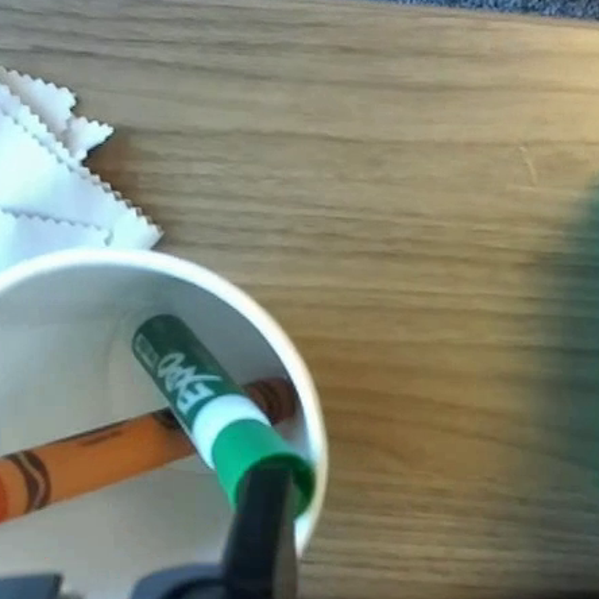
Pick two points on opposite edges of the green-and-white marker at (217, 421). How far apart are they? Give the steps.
True span ~ 1.6 cm
Edges: (193, 443), (244, 397)
Apparent span = sqrt((244 - 193)**2 + (443 - 397)**2) = 69 px
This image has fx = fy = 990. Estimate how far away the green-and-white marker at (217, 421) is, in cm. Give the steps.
Distance = focal length * true span / apparent span = 990 * 1.6 / 69 = 23.0 cm
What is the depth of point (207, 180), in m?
0.31
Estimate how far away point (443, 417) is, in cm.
31.9
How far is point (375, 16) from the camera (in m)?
0.30
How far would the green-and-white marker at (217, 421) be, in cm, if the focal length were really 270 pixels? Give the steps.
Distance = focal length * true span / apparent span = 270 * 1.6 / 69 = 6.3 cm
